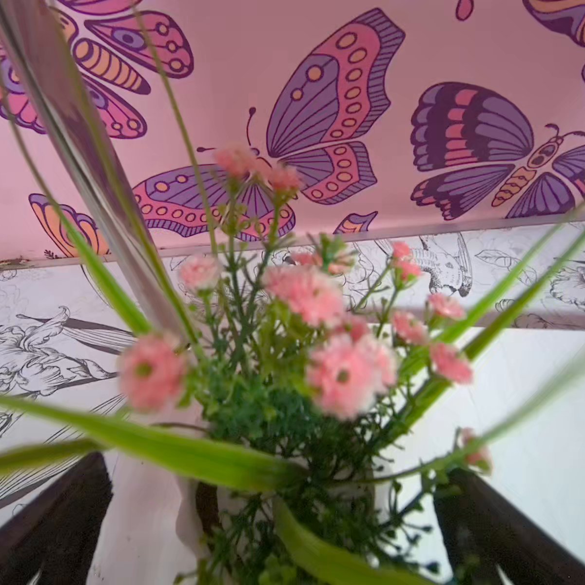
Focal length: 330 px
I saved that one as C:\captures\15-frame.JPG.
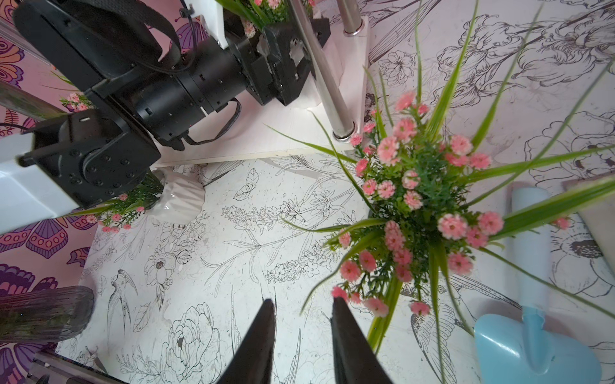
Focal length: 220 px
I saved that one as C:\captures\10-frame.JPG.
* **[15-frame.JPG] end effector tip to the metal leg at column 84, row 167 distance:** 128 mm
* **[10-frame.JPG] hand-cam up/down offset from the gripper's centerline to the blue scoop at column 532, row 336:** down: 88 mm
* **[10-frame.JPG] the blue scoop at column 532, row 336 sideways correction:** right: 184 mm
